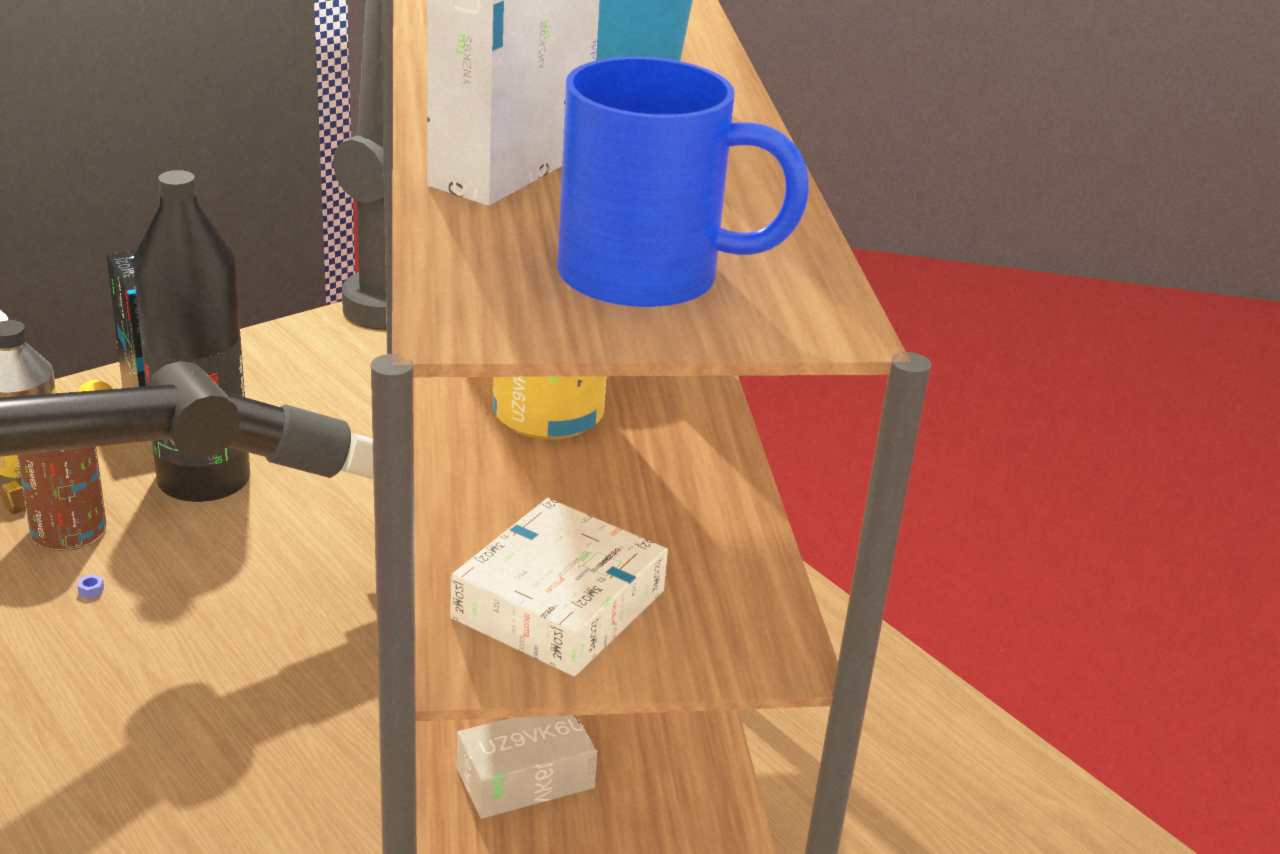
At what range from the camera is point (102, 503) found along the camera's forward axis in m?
1.45

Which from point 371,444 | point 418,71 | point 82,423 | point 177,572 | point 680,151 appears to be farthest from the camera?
point 177,572

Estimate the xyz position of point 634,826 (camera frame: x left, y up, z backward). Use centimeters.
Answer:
(0.3, -23.5, -94.5)

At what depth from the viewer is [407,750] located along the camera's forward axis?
2.453ft

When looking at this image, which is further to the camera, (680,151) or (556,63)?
(556,63)

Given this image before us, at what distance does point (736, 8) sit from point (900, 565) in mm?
1511

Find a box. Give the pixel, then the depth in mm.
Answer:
(525, 762), 938 mm

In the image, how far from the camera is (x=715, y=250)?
28.07 inches

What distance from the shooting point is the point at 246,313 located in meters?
2.12

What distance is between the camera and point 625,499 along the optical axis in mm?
902

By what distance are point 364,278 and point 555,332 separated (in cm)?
117.1

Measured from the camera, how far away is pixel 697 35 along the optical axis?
3.335 ft

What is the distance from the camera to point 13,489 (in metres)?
1.47

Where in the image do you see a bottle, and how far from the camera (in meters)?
(190, 326), 1.416 meters

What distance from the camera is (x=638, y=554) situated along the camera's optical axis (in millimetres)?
812

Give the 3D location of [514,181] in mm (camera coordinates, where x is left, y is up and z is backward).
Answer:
(62, 121, -789)

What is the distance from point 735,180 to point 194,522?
0.83 meters

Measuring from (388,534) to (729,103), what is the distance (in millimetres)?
232

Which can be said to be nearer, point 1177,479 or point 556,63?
point 556,63
